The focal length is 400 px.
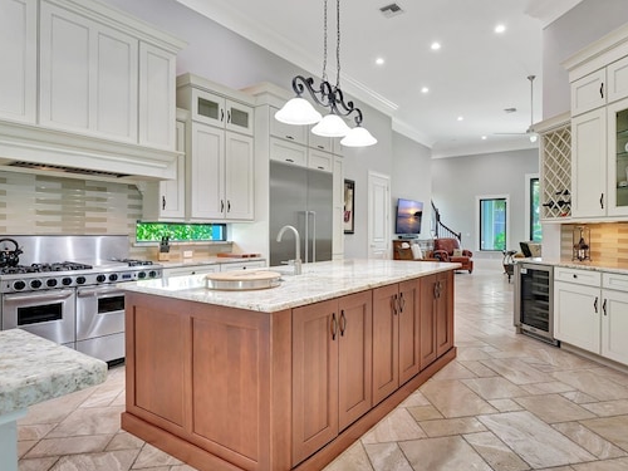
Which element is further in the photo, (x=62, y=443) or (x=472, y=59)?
(x=472, y=59)

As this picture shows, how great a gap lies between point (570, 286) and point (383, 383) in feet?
7.71

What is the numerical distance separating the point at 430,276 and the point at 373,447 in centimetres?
144

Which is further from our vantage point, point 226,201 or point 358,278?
point 226,201

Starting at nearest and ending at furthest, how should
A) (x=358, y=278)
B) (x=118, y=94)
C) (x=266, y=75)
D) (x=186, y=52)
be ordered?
1. (x=358, y=278)
2. (x=118, y=94)
3. (x=186, y=52)
4. (x=266, y=75)

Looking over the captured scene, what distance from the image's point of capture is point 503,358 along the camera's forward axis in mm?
3664

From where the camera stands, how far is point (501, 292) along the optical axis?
7652mm

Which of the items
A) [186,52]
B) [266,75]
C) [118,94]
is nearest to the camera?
[118,94]

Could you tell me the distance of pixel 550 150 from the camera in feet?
14.9

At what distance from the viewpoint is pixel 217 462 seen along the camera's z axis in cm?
197

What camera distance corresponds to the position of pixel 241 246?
4.96m

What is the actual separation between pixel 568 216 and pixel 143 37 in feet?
14.9

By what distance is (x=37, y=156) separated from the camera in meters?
3.17

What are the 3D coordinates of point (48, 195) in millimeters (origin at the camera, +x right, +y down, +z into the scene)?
(-2268, -345, 3654)

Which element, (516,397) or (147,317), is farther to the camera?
(516,397)

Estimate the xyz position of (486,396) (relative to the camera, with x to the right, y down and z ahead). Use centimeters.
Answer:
(127, 118, 283)

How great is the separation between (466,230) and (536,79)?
20.1 ft

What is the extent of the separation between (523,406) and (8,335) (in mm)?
2879

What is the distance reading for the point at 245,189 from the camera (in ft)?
15.5

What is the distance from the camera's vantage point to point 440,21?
4.86 m

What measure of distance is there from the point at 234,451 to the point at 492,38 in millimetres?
5671

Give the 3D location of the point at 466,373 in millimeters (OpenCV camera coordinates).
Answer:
(1300, 1175, 3294)

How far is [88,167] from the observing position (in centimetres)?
345
